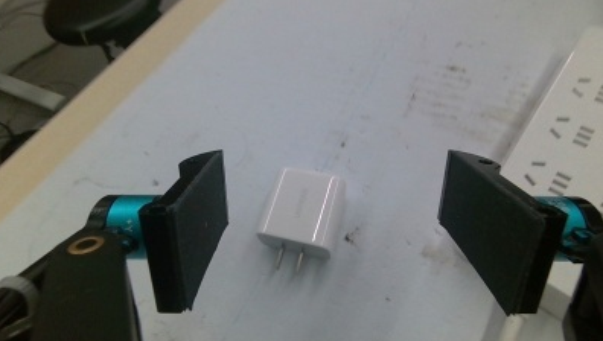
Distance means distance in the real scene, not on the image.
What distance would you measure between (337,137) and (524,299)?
0.197m

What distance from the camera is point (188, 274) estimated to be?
78mm

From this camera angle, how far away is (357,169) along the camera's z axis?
245mm

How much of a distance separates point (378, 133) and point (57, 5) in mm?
1007

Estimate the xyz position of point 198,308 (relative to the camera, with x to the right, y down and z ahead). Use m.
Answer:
(-0.065, 0.087, 0.208)

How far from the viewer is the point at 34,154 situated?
0.308 metres

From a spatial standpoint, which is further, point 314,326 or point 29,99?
point 29,99

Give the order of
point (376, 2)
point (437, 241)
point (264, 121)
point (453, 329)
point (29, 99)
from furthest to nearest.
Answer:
point (29, 99)
point (376, 2)
point (264, 121)
point (437, 241)
point (453, 329)

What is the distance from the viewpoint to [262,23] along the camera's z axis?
348 millimetres

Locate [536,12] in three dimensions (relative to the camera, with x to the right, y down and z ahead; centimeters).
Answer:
(22.5, -15.1, 30.9)

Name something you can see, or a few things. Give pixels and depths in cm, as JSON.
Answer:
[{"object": "white table mat", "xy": [378, 78], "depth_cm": 28.8}, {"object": "small white charger", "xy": [302, 213], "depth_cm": 20.1}, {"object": "white power strip", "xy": [583, 131], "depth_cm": 20.6}]

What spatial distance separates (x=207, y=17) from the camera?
0.364m

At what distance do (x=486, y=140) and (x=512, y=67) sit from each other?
0.084m

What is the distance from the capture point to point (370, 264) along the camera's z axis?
20.9cm

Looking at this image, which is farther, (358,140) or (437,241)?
(358,140)

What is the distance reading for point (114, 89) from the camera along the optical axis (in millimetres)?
337

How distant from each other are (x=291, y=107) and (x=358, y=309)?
0.550ft

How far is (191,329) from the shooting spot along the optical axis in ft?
0.661
